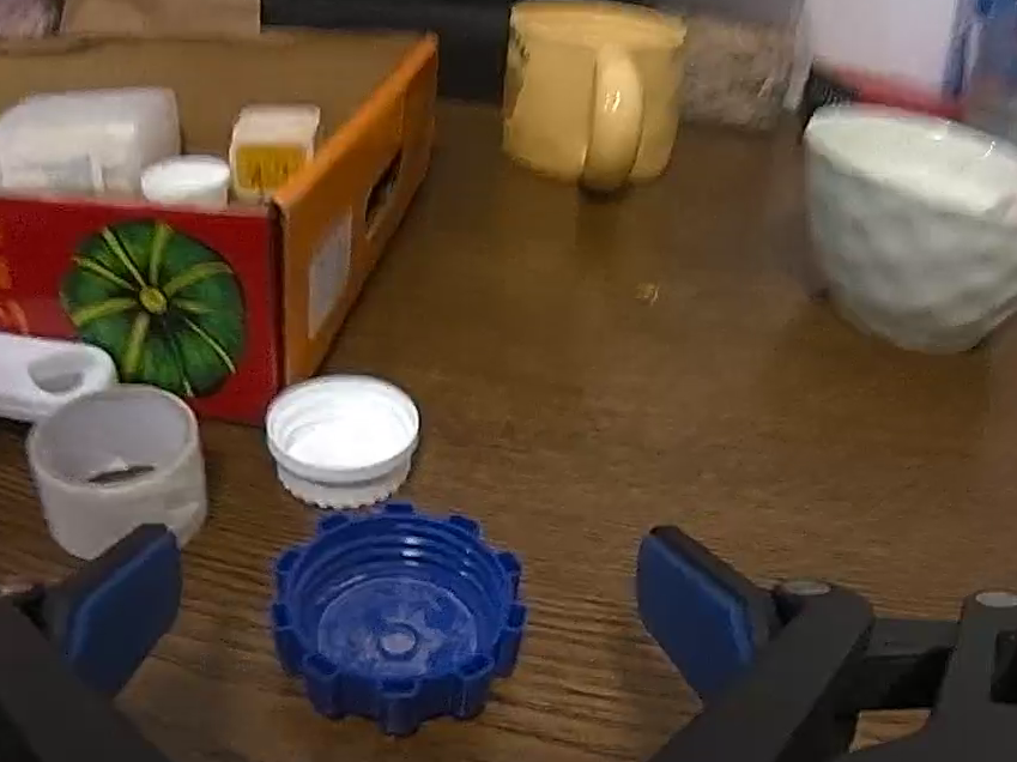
[request] Given a 4.5 inches finger opening, is the dark blue ribbed plastic lid too wide? Answer yes or no.
[reply] No
[request] Using the white screw cap at (x=343, y=430) as the anchor, which vertical direction in the image is the dark blue ribbed plastic lid? Answer up or down.
[reply] down
